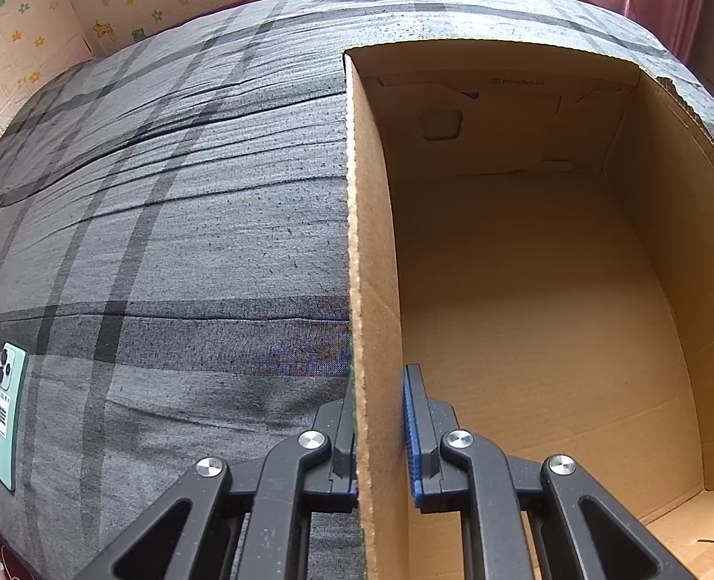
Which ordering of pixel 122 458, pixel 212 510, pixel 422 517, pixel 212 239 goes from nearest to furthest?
pixel 212 510, pixel 422 517, pixel 122 458, pixel 212 239

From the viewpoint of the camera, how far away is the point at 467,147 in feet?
0.724

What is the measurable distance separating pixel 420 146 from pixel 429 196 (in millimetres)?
38

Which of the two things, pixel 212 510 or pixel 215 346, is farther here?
pixel 215 346

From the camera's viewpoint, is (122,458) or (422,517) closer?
(422,517)

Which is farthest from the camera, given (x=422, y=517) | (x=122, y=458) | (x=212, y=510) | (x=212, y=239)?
(x=212, y=239)

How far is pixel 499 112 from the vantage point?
7.60 inches

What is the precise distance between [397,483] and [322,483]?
28 mm

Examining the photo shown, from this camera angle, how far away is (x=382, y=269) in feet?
0.369

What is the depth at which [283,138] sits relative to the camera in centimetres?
30.2

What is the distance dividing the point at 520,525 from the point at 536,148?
255mm

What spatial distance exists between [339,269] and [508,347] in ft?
0.388

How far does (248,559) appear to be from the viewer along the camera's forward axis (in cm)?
4.3

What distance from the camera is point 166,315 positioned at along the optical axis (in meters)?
0.223

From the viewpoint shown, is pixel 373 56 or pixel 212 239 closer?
pixel 373 56

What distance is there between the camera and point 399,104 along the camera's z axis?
19.3 centimetres

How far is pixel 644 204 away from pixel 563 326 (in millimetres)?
129

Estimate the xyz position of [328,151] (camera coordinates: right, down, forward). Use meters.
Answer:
(-0.027, -0.123, 0.280)

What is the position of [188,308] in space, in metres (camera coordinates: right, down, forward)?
(-0.124, 0.014, 0.223)

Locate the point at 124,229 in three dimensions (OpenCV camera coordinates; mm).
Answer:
(-237, -60, 275)

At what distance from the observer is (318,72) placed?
363 millimetres

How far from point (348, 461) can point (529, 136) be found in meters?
0.244

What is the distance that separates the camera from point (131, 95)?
0.451 m
